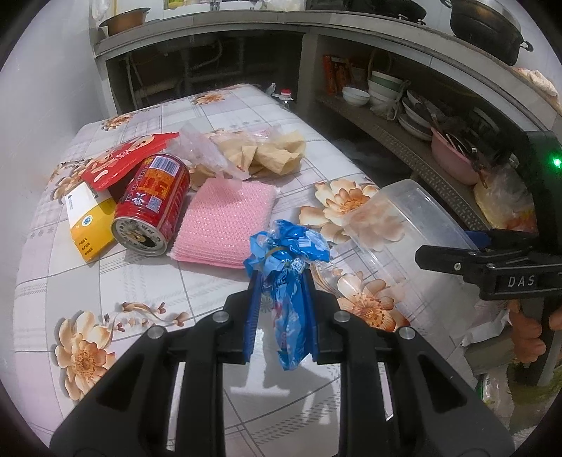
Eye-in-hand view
Of the surface at (x=241, y=89) and the surface at (x=349, y=218), the one with the larger depth is the surface at (x=241, y=89).
Along the camera's viewing axis, the surface at (x=357, y=256) is 206 millimetres out.
Along the camera's viewing axis, the surface at (x=424, y=151) is 607 millimetres out.
The scene depth at the surface at (x=156, y=140) is 230 millimetres.
